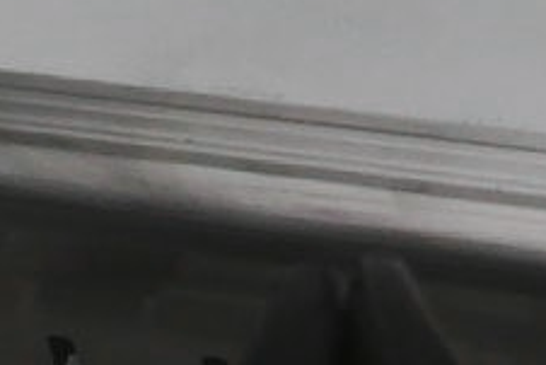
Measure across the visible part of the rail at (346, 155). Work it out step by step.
True size ≈ 1.9 cm
Opposite edges: (337, 228), (351, 115)
Size in the image = √((351 - 337)² + (228 - 115)²) = 114 px
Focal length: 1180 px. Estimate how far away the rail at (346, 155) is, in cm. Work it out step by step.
Depth = focal length · true size / size in the image = 1180 · 1.9 / 114 = 19.7 cm
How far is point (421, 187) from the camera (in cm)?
20.2
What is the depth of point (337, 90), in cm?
20.7
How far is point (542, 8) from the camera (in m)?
0.20
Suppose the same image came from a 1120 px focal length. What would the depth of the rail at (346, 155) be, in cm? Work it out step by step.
Depth = focal length · true size / size in the image = 1120 · 1.9 / 114 = 18.7 cm
